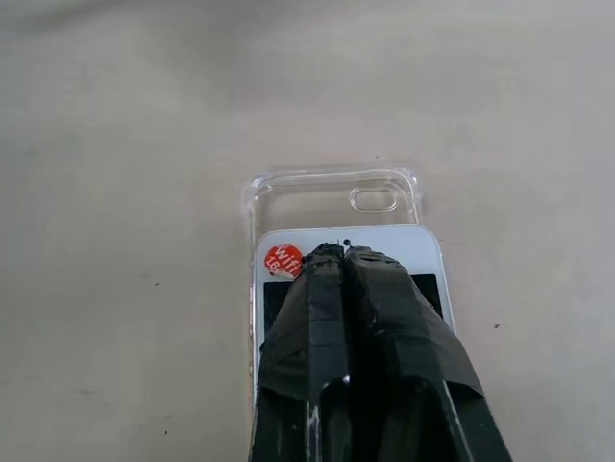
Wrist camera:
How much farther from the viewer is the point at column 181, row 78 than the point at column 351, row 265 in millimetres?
68 mm
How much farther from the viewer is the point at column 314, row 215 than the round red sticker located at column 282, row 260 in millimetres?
23 mm
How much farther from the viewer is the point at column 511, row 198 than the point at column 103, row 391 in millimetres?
24 mm
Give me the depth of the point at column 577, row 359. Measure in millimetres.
114 mm
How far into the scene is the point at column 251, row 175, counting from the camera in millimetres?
137 mm
